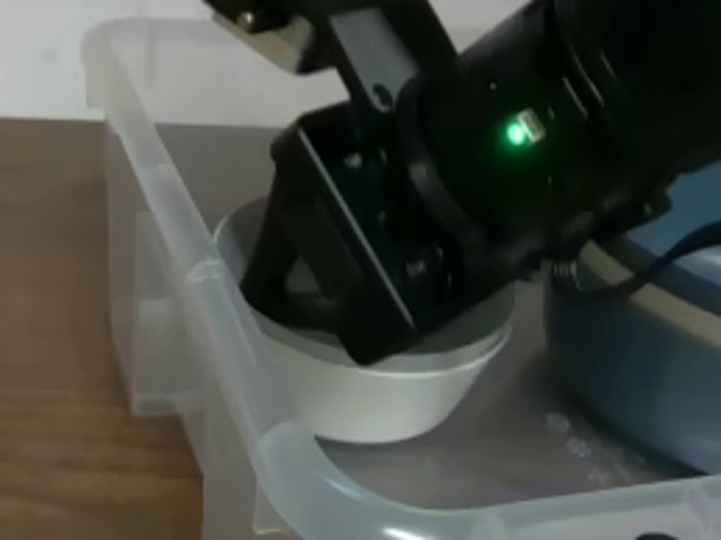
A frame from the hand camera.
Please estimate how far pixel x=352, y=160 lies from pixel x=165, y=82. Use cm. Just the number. 15.5
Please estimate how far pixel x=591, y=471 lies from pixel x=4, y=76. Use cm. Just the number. 41.2
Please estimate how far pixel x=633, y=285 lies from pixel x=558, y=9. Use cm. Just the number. 16.8
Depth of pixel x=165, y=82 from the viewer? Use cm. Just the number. 36.9
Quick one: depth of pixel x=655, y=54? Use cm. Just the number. 20.4
